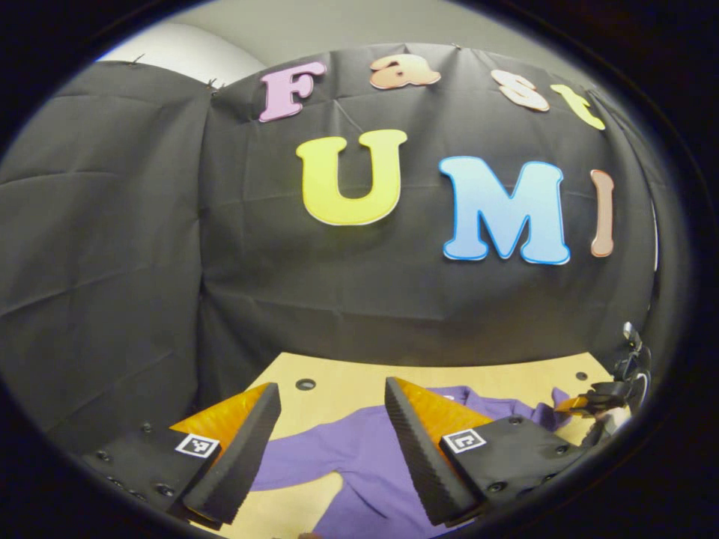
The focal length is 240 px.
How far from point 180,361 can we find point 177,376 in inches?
3.18

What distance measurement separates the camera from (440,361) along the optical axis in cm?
69.0

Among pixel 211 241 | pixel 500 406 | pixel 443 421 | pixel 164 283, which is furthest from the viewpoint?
pixel 211 241

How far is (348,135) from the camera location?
707 millimetres

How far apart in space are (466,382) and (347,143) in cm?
93.4

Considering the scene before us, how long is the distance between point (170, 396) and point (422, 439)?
3.541ft

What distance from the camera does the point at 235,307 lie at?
85.2 cm

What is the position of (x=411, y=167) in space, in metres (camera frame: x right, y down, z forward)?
(0.167, -0.353, 0.662)

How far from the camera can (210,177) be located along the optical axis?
32.18 inches

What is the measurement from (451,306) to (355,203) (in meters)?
0.451

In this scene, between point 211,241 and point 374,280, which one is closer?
point 374,280

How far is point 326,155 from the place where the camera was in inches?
28.45

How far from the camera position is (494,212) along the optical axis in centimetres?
59.8

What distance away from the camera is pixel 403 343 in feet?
2.323

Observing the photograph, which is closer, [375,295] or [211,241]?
[375,295]

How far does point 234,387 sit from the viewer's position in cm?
93.8

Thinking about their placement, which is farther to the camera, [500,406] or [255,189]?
[255,189]

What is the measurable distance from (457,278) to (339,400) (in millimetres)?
496

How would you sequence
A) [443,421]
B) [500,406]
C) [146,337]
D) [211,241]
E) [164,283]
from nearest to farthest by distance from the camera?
[443,421], [500,406], [146,337], [164,283], [211,241]

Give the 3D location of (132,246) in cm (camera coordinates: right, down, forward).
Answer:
(-78.5, -10.2, 55.2)

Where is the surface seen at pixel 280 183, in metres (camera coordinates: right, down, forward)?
(-0.277, -0.359, 0.782)

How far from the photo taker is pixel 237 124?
30.33 inches

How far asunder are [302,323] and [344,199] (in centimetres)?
48.9
